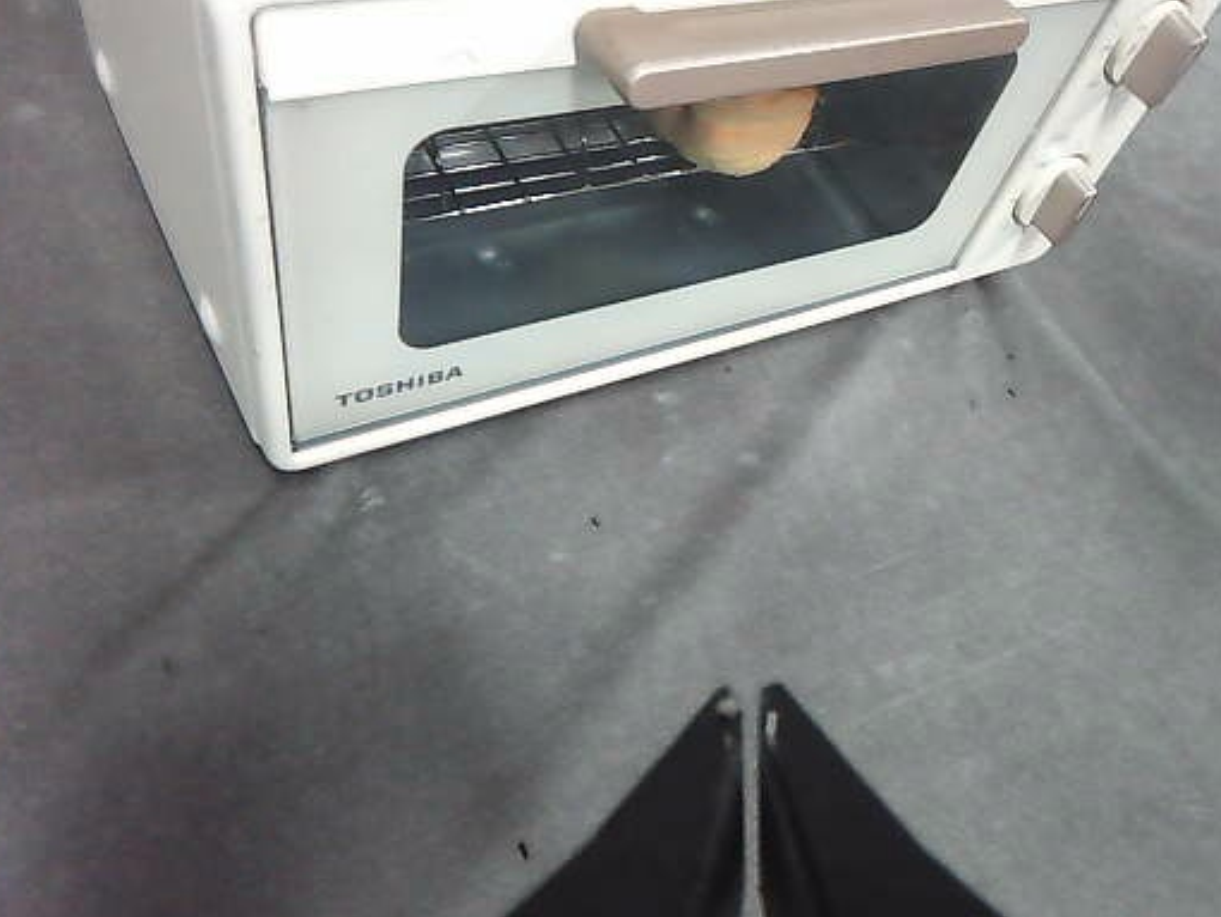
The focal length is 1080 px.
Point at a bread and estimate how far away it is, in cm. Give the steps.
Pixel: (750, 128)
Edges: (676, 146), (809, 126)
Size in the image = √((809 − 676)² + (146 − 126)²) = 134 px
Actual size ≈ 4.6 cm
Distance from the camera = focal length × actual size / size in the image = 1080 × 4.6 / 134 = 37.1 cm
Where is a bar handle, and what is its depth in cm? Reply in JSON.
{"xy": [798, 41], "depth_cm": 28.0}
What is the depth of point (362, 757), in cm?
33.6
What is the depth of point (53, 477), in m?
0.360
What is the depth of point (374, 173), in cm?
27.5
